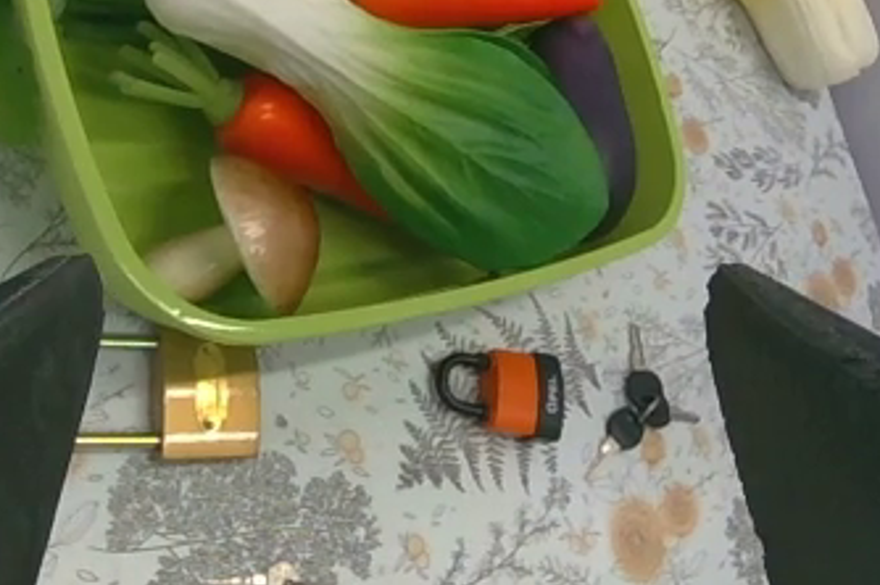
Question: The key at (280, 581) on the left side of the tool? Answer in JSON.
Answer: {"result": true}

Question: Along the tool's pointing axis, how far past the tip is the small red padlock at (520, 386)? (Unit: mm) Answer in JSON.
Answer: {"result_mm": 170}

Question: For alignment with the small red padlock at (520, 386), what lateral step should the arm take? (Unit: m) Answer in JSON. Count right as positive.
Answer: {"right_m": 0.058}

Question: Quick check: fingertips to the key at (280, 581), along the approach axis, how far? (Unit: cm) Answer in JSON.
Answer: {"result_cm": 6.2}

